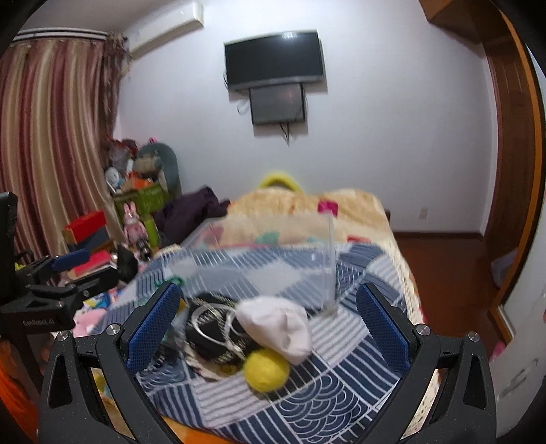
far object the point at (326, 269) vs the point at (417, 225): the point at (417, 225)
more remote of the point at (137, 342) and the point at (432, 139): the point at (432, 139)
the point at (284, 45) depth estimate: 42.4 inches
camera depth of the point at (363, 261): 12.4 inches
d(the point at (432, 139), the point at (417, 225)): 29.3 inches
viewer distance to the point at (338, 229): 26.3 inches
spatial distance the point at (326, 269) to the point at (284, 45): 61.8 inches
